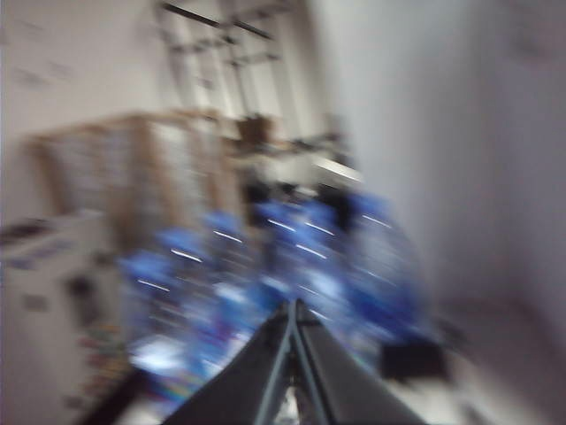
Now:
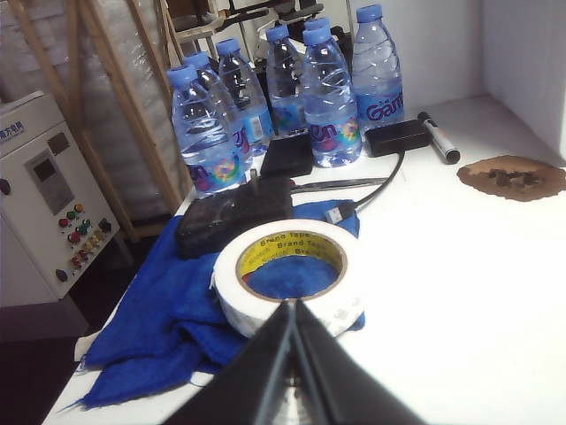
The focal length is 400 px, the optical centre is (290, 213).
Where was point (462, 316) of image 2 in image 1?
out of view
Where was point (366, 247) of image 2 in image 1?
out of view
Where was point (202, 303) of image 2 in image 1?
out of view
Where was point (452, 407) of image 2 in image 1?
out of view
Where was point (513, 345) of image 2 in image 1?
out of view
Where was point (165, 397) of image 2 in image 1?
out of view
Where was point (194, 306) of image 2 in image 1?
out of view
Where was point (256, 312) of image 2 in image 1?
out of view
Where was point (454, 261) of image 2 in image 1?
out of view
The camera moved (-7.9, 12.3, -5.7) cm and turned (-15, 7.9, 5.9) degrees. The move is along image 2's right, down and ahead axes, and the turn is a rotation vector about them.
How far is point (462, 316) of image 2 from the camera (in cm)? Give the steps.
Same point in image 1: out of view, so can't triangulate
Depth ≈ 28.7 cm
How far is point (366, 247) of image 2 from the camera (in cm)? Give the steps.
Same point in image 1: out of view, so can't triangulate
Depth ≈ 37.8 cm
